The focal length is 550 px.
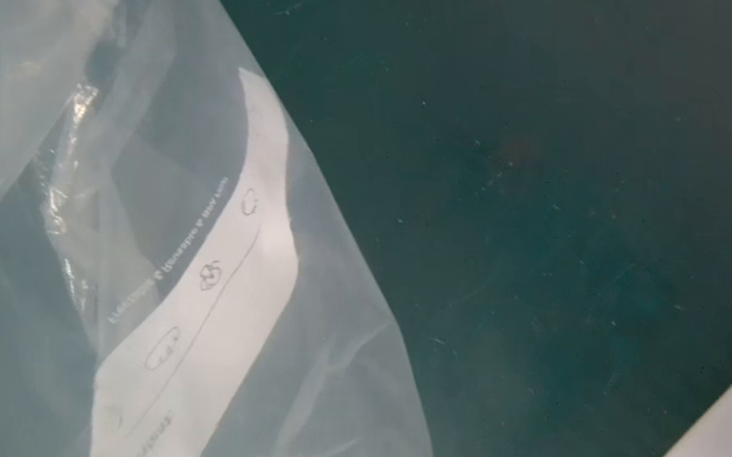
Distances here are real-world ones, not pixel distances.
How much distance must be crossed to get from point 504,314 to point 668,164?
10.7 cm

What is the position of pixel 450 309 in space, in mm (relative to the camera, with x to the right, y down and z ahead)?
(44, 38, 272)

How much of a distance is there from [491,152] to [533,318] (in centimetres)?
8.4

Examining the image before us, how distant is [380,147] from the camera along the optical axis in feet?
0.997

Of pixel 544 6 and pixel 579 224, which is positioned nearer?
pixel 579 224

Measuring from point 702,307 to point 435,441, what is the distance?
13.8 cm

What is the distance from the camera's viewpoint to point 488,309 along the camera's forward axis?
0.266 metres

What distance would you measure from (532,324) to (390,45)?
166 millimetres

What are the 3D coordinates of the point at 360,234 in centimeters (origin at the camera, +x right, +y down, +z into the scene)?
(-0.1, 0.3, 29.6)

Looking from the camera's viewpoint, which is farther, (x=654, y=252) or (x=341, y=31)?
(x=341, y=31)

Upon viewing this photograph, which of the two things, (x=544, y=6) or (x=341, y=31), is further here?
(x=341, y=31)

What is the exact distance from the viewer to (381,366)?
0.276 meters

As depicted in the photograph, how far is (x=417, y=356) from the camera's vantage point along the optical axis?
272 mm

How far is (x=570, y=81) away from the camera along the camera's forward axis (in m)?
0.279

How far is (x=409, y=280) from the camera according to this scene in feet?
0.925

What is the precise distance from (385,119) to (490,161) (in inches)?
2.49

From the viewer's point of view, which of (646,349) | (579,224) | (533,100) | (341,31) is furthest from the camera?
(341,31)

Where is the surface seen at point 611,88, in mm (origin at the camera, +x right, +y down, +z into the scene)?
(128, -68, 272)

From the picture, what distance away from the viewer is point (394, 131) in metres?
0.304

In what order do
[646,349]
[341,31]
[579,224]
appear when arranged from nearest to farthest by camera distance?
[646,349] < [579,224] < [341,31]

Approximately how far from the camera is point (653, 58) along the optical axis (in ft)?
0.882

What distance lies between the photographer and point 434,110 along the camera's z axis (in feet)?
0.982

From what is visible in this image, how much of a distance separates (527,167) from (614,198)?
4.5 centimetres
